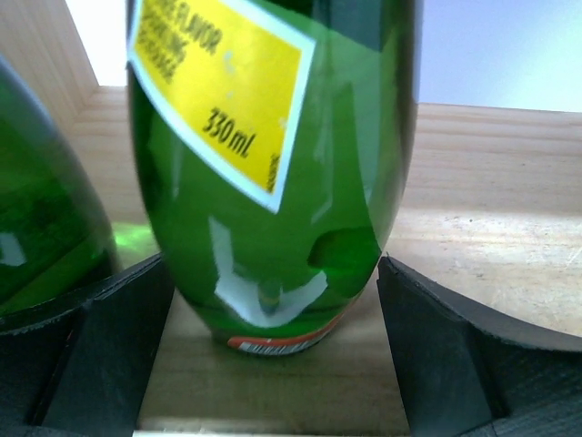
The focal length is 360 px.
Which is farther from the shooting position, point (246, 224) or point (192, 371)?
point (192, 371)

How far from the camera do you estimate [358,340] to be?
5.46 inches

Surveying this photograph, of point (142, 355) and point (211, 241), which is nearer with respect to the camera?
point (211, 241)

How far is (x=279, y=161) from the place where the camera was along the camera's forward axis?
0.07 meters

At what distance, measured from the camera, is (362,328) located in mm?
142

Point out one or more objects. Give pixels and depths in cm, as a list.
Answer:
- shelf board (491,237): 17.4 cm

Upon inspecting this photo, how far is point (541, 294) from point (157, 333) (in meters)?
0.16

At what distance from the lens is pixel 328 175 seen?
71mm

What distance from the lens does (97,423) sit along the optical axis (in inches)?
3.60

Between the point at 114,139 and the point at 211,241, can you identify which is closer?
the point at 211,241

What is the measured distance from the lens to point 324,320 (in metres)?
0.11

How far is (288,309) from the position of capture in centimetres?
9.7

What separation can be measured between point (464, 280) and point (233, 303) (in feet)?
0.37

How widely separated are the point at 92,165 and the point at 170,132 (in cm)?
14.8

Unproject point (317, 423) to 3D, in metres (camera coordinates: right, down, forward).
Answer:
(0.010, 0.069, 0.121)

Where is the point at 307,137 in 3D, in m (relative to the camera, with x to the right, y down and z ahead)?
(0.003, -0.015, 0.066)

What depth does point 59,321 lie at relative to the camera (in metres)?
0.08

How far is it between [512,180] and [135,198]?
205mm
